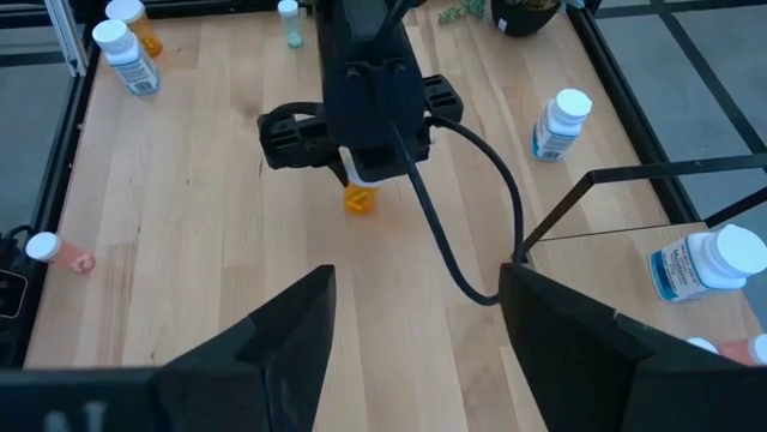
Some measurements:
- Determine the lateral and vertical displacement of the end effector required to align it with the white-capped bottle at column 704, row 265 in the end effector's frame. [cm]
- 25.8 cm right, then 9.7 cm down
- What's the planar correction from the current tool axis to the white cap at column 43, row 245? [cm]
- 33.6 cm left, then 10.1 cm down
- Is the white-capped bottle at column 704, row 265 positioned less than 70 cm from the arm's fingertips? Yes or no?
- yes
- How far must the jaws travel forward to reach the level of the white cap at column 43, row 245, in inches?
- 9.3 in
